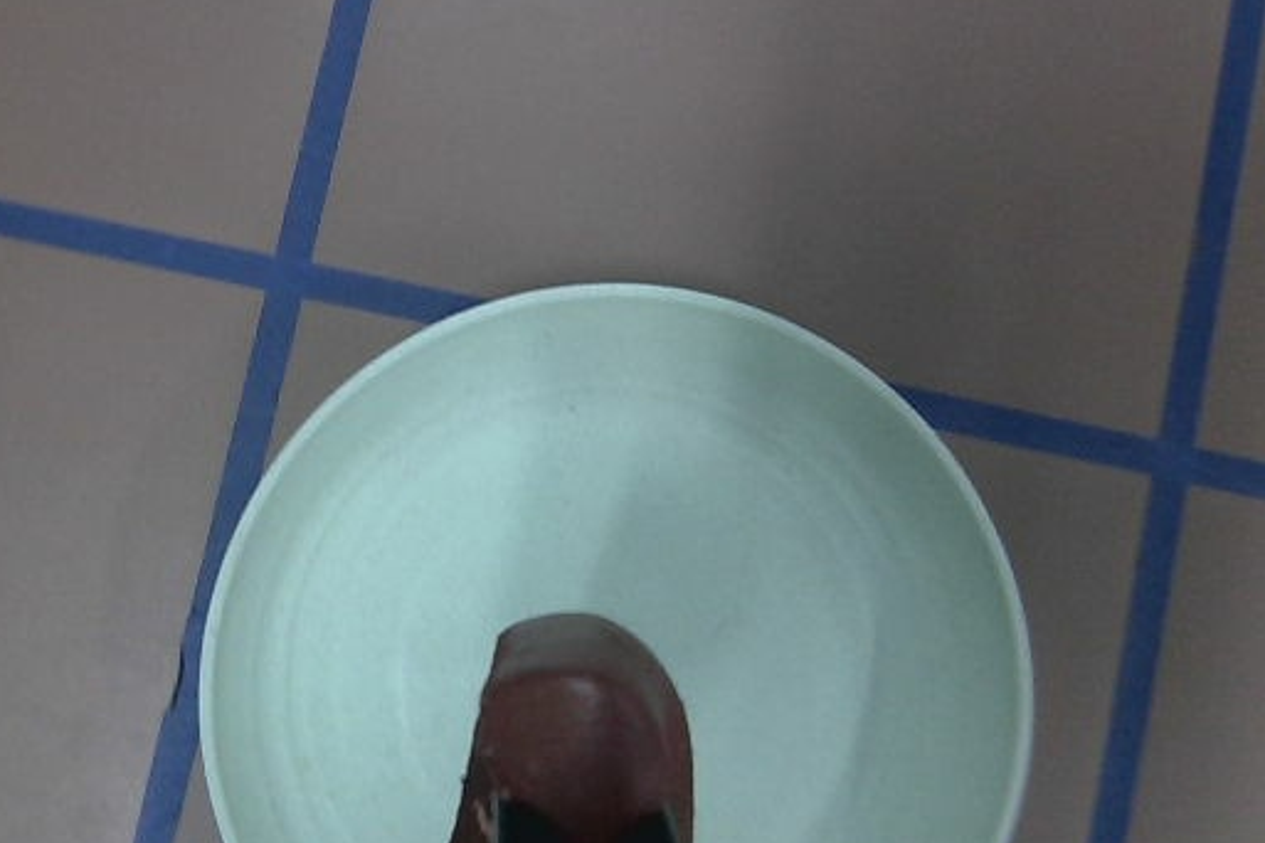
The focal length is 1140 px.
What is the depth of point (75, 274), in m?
0.304
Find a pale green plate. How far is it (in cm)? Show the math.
Location: (669, 464)
Edges: (207, 634), (1024, 630)
Apparent size = √((1024 - 207)² + (634 - 630)²) = 817 px
Real size ≈ 19.7 cm
Distance = focal length × real size / apparent size = 1140 × 19.7 / 817 = 27.5 cm
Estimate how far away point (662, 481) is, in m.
0.297
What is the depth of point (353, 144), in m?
0.307
